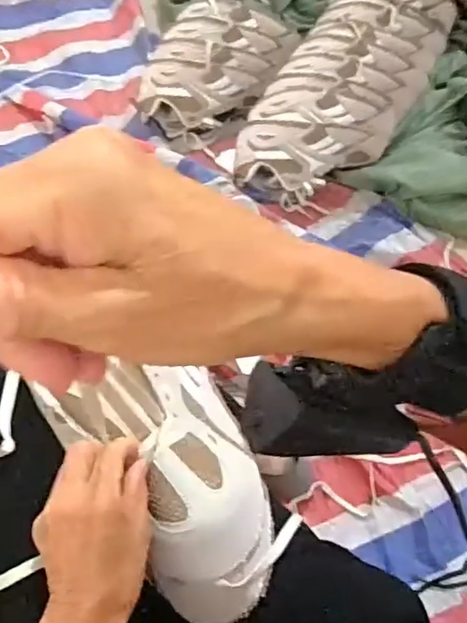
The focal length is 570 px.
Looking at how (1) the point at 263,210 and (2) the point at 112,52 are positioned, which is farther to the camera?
(2) the point at 112,52

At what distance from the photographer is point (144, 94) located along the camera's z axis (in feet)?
3.29

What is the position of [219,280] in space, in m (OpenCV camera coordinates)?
(-0.004, -0.008, 0.147)

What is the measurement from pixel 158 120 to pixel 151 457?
81.7 cm

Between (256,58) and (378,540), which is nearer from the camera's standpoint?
(378,540)

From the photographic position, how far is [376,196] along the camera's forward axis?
101.9 centimetres

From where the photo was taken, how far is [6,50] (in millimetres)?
1142

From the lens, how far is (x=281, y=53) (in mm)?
1072

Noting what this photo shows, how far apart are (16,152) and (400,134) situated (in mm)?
691

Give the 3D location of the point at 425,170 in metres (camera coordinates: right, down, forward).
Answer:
(0.312, -0.232, 0.969)

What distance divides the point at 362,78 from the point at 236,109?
0.742 feet

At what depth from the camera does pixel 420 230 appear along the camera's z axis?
3.246ft

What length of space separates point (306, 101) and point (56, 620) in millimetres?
815

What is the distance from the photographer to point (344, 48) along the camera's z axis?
0.99 metres

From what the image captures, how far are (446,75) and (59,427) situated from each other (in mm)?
986

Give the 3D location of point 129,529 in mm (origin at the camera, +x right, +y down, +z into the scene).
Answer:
(-67, 137, 356)

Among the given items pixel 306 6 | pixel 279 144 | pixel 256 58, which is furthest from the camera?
pixel 306 6

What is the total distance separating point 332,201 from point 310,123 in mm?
178

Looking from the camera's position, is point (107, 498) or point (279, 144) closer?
point (107, 498)

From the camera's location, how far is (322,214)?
1.02 m

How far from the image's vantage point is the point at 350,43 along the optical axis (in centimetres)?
98.9

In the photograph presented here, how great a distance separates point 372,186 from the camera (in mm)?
1018

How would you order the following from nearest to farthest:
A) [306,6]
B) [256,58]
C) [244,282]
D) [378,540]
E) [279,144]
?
[244,282] → [378,540] → [279,144] → [256,58] → [306,6]
